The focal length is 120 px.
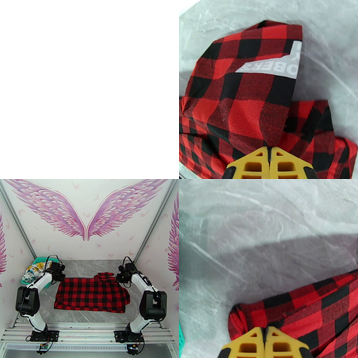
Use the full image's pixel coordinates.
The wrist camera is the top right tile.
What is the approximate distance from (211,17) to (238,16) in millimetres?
99

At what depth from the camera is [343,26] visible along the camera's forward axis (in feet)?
0.53

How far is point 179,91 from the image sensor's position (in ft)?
0.99

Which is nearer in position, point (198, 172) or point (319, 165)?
point (319, 165)

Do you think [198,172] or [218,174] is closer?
[218,174]

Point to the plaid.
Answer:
[245, 106]

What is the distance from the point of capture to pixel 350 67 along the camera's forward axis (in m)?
0.16

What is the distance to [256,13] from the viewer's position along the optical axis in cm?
21.6

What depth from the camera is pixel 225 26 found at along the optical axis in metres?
0.24

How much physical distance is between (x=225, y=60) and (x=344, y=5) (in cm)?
25.0

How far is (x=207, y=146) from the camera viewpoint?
0.23 meters

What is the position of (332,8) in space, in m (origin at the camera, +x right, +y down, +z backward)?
(0.118, -0.150, -0.166)

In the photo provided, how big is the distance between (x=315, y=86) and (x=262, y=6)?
0.624ft

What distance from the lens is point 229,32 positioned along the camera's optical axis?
0.24 metres

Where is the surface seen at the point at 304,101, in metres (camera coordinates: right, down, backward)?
(0.053, 0.018, -0.181)

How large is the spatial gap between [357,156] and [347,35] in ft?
0.69

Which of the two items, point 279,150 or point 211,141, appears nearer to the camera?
point 279,150

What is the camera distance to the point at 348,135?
15.8 centimetres
